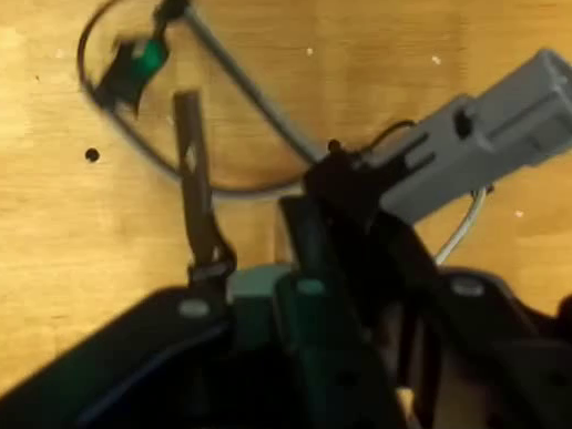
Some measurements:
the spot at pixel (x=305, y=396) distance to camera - 10 centimeters
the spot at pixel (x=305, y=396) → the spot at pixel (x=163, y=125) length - 45 centimeters
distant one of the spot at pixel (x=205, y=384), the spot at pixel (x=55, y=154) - the spot at pixel (x=55, y=154)
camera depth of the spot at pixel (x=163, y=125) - 53 centimeters
